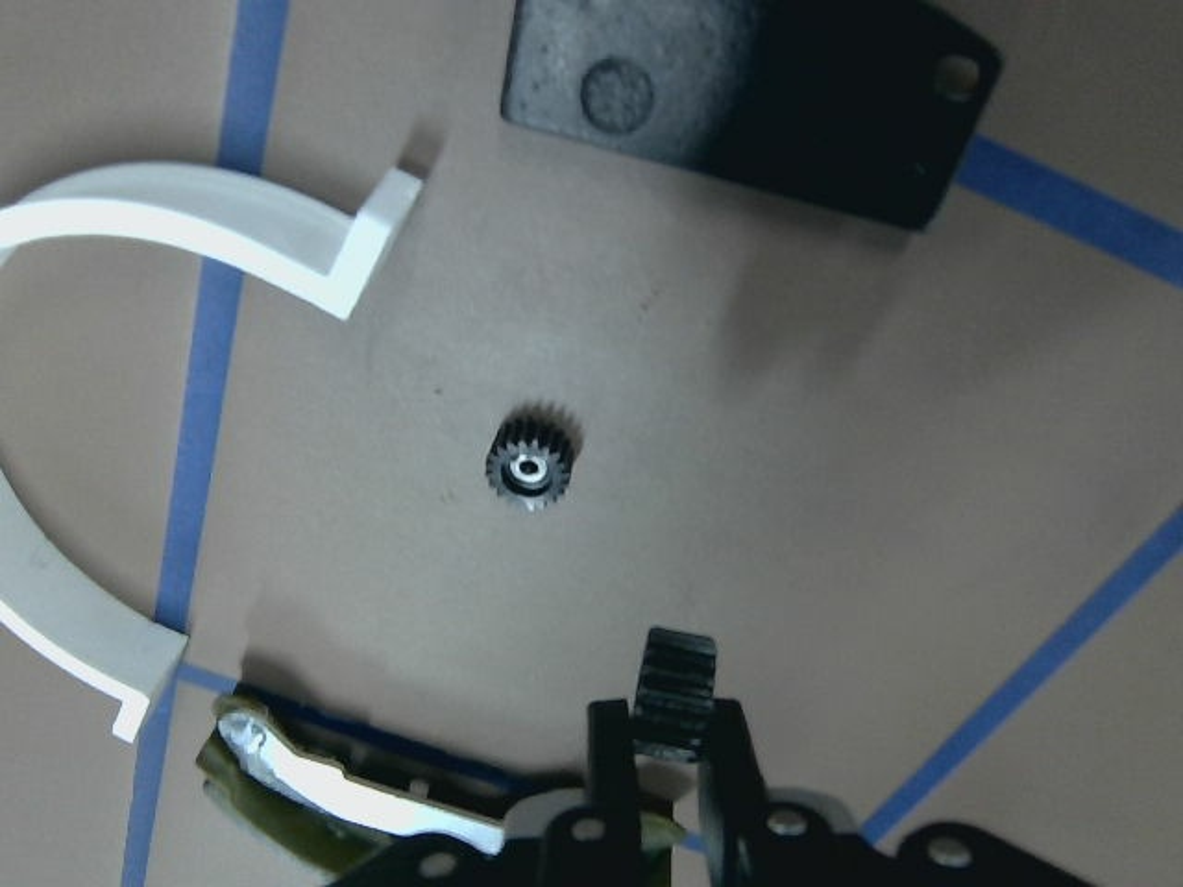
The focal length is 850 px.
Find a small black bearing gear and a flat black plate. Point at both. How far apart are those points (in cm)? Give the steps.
Small black bearing gear: at (679, 668), depth ≈ 15.1 cm
Flat black plate: at (742, 95), depth ≈ 15.4 cm
Gap in the image plane ≈ 10.3 cm
Depth gap = 15.4 − 15.1 = 0.3 cm
Total distance = √(gap in the image plane² + depth gap²) = √(10.3² + 0.3²) = 10.3 cm
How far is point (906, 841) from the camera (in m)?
0.108
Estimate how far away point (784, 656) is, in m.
0.244
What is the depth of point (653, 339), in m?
0.194
